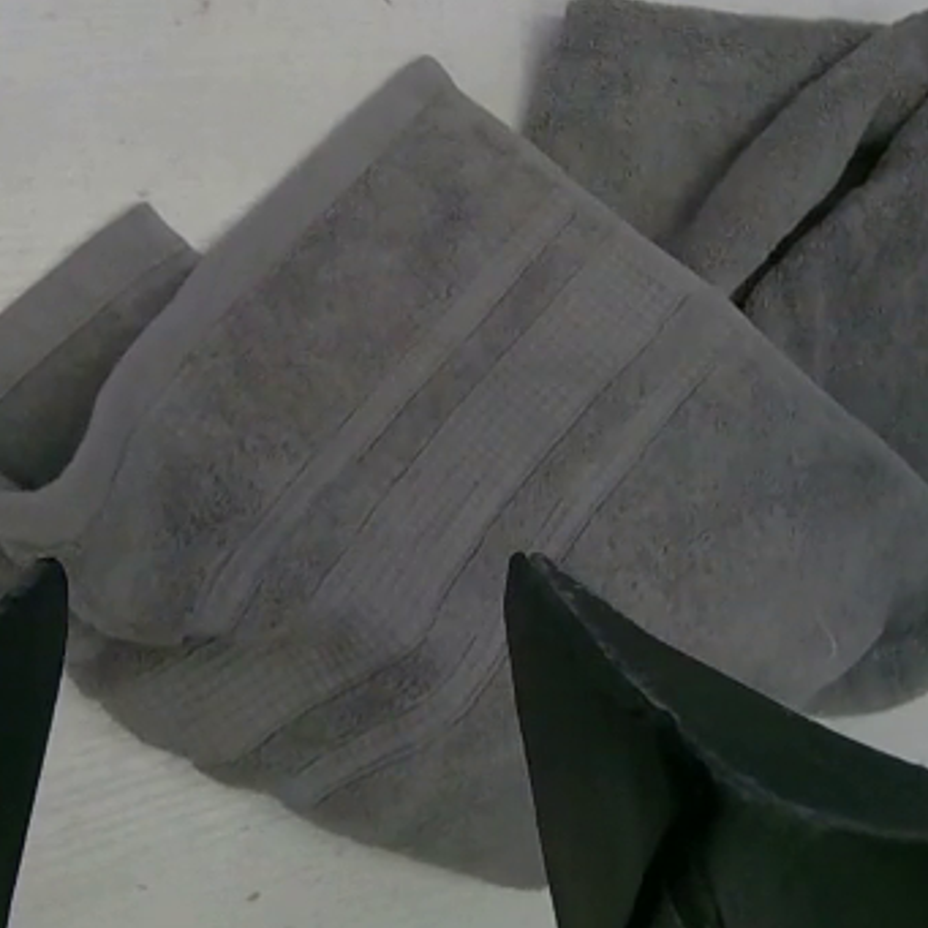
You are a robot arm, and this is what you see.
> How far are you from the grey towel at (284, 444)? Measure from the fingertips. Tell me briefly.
Approximately 150 millimetres.
